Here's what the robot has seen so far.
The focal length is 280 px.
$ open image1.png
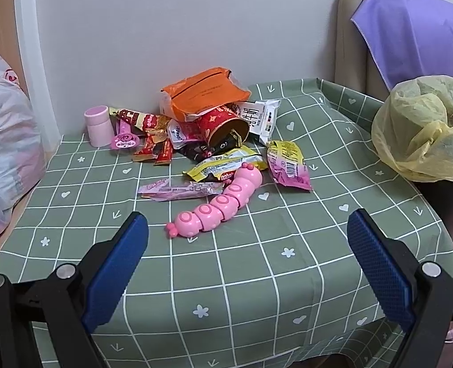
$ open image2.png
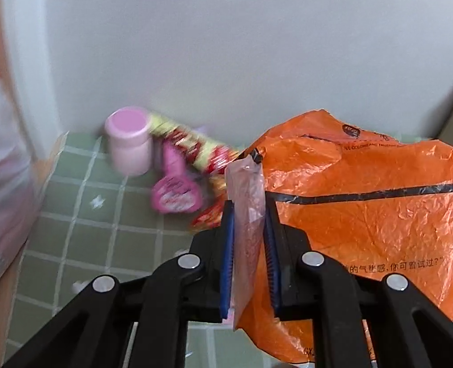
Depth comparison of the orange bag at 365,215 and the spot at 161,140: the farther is the spot at 161,140.
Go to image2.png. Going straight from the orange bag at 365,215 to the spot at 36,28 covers 13.7 inches.
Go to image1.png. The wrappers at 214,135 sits 16.0 inches from the camera.
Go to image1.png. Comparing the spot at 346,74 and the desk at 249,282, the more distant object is the spot at 346,74.
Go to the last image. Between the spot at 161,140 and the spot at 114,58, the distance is 4.5 inches.
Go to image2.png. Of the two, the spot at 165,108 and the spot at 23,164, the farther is the spot at 165,108.
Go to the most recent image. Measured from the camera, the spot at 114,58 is 10.9 inches away.
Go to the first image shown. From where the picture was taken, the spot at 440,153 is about 9.8 inches away.
